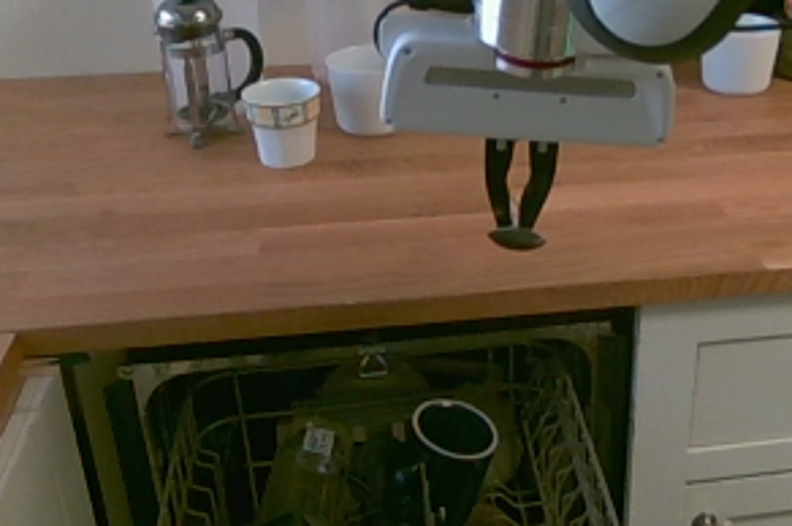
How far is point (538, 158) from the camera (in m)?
0.781
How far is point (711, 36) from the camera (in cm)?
57.2
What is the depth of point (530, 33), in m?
0.687
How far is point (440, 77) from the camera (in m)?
0.736
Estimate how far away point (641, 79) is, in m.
0.735
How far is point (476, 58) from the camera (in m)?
0.727
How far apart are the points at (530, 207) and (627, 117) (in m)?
0.106
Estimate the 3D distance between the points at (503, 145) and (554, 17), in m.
0.125
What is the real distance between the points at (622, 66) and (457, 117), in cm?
12.0
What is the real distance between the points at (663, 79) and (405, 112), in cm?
17.7
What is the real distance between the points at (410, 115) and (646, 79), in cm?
16.3
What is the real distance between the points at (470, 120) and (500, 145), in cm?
3.3
